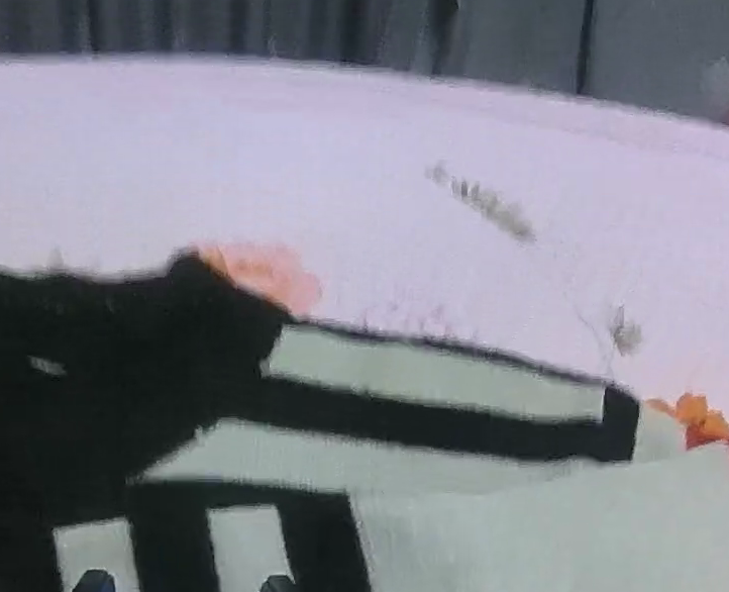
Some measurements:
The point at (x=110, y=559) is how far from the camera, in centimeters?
Close to 16.0 centimeters.

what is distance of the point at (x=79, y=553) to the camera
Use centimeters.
Its depth is about 15.9 centimeters.

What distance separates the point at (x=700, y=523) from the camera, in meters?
0.196 meters, roughly.

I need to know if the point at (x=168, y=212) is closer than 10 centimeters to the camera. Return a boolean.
False

